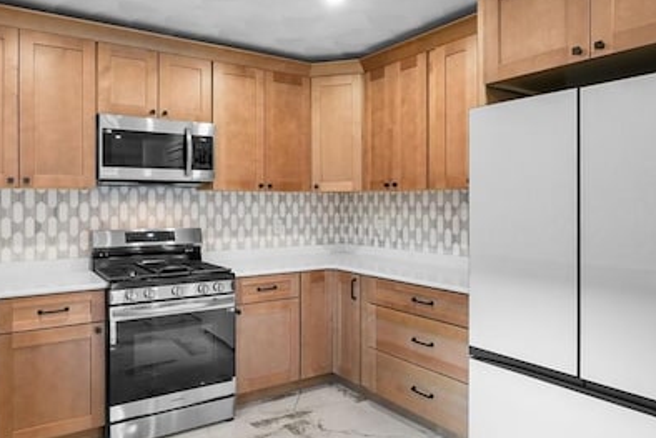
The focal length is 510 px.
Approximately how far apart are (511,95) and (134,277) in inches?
87.4

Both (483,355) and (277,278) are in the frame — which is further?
(277,278)

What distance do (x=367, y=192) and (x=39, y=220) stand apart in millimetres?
2362

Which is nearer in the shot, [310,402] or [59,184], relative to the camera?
[59,184]

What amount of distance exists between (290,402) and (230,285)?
97cm

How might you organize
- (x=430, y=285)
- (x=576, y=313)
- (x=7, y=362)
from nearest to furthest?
(x=576, y=313), (x=7, y=362), (x=430, y=285)

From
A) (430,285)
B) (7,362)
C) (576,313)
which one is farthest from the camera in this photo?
(430,285)

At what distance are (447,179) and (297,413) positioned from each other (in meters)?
1.77

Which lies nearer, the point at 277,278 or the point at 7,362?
the point at 7,362

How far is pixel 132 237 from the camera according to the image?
330 centimetres

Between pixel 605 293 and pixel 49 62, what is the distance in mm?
2948

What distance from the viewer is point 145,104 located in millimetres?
3115

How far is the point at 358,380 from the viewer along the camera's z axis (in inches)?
142

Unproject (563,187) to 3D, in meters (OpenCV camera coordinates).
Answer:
(0.89, -0.12, 2.08)

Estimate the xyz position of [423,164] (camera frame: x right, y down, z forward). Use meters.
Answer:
(0.59, -0.35, 3.35)

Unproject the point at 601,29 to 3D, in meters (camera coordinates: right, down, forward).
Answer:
(1.01, -0.71, 2.03)

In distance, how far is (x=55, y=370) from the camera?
258 centimetres

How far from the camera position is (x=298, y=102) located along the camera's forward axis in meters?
3.90

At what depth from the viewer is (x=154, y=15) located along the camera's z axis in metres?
2.90

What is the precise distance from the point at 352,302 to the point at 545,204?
1781 mm

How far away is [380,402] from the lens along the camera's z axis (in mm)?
3507

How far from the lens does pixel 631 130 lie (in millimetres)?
1897

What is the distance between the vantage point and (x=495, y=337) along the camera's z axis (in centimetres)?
232
